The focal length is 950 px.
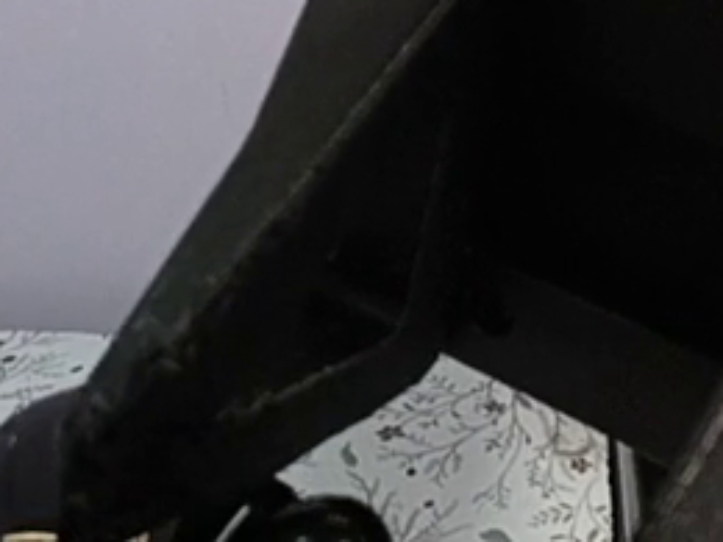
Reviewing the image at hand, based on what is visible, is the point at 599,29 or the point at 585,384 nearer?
the point at 599,29

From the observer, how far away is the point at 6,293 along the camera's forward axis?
0.881 m

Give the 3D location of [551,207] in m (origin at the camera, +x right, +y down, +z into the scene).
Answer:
(0.026, -0.009, 0.127)

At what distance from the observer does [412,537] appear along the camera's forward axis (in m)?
0.512

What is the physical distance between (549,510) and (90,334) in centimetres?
45.4

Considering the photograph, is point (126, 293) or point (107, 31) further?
point (126, 293)

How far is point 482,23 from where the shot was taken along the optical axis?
4.18 inches

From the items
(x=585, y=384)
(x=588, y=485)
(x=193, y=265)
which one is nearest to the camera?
(x=193, y=265)

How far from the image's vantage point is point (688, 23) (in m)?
0.103

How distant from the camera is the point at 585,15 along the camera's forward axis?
110 millimetres

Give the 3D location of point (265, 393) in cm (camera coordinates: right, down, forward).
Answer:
(-1.0, 1.2, 9.6)

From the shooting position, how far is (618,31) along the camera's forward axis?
0.355 feet

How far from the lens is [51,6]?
0.770 meters

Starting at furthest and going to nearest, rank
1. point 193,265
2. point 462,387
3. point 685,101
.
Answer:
1. point 462,387
2. point 685,101
3. point 193,265

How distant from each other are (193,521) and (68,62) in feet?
2.515

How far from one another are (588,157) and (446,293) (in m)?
0.027

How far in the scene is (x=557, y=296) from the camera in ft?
0.424

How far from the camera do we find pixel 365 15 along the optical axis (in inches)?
3.78

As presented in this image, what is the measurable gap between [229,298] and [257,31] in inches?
27.58

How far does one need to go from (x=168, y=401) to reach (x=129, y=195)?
0.771 metres

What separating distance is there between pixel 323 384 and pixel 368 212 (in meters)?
0.022

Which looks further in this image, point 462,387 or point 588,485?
point 462,387

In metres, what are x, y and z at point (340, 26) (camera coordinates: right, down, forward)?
(-0.002, -0.025, 0.095)
